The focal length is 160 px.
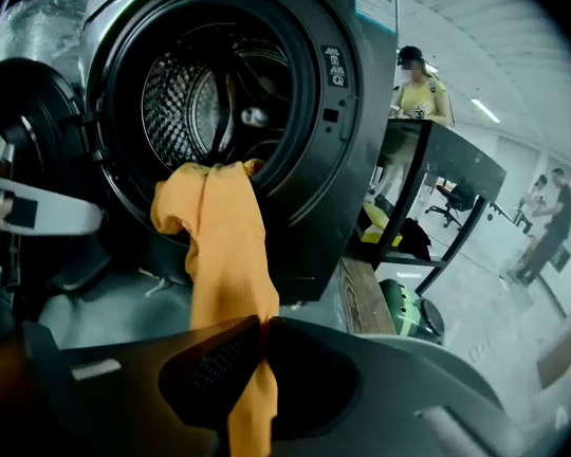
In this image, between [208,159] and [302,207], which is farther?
[208,159]

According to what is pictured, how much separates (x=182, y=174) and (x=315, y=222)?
22.2 centimetres

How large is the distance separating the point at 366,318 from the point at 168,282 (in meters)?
0.638

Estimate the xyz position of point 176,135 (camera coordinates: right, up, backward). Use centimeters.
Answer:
(-38.9, 34.7, -46.3)

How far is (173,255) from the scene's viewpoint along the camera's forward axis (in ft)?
1.123

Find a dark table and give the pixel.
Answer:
(439, 164)

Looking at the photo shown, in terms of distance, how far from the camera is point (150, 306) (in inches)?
14.39

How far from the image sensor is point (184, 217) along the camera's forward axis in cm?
17.8

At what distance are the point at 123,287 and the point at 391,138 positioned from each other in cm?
119.8

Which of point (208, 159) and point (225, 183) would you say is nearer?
point (225, 183)

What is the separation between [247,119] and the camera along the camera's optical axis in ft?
1.794

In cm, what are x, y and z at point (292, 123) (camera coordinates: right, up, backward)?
(1.1, 13.9, -19.3)

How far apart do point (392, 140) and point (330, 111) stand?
62.2 centimetres

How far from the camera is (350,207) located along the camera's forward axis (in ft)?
0.833

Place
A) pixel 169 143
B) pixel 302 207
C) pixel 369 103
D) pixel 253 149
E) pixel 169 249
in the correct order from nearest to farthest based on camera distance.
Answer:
pixel 369 103 < pixel 302 207 < pixel 169 249 < pixel 169 143 < pixel 253 149

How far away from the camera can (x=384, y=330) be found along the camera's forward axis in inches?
14.47

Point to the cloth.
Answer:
(233, 259)

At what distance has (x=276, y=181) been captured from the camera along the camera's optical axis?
23.0 cm

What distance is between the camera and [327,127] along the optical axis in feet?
0.623
